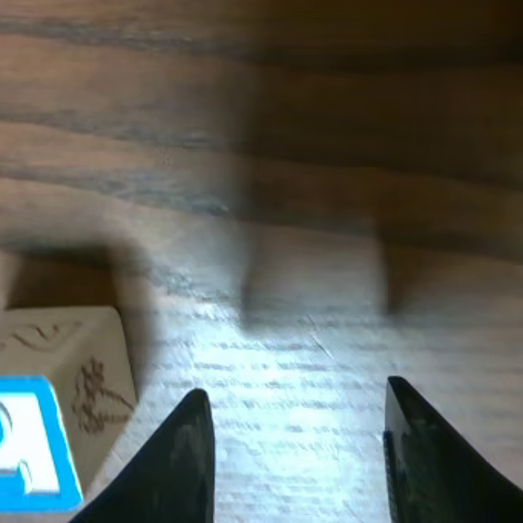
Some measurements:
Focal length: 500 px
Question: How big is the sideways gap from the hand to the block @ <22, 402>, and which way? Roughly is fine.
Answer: The side offset from the fingertips to the block @ <22, 402> works out to 47 mm to the left.

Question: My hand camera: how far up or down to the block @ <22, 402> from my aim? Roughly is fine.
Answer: In the tool frame, the up-or-down offset from the tool line to the block @ <22, 402> is 8 mm up.

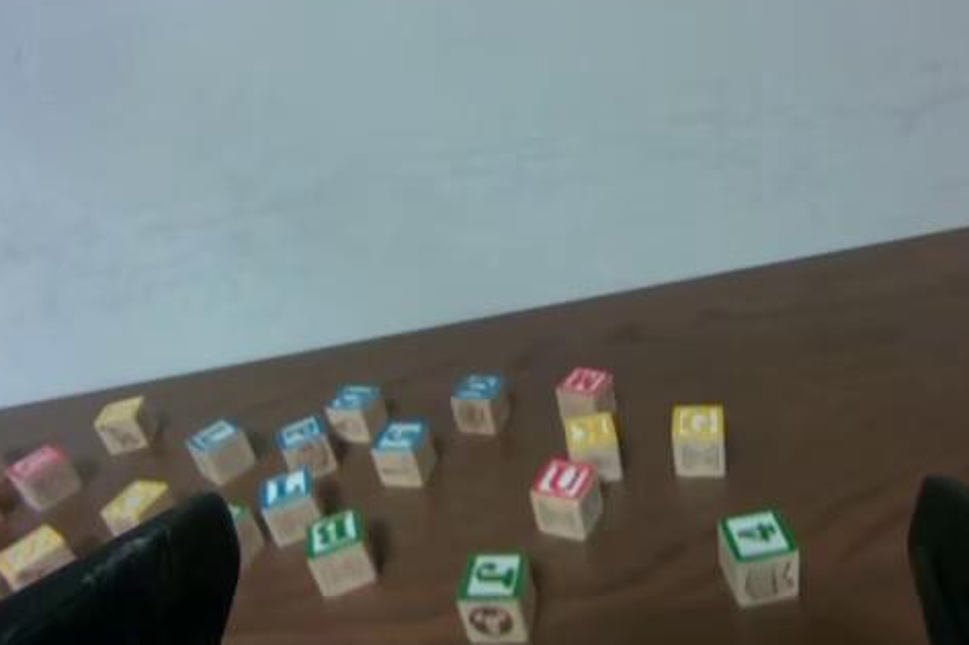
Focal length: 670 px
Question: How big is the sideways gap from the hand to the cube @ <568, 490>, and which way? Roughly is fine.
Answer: The side offset from the fingertips to the cube @ <568, 490> works out to 4 mm to the right.

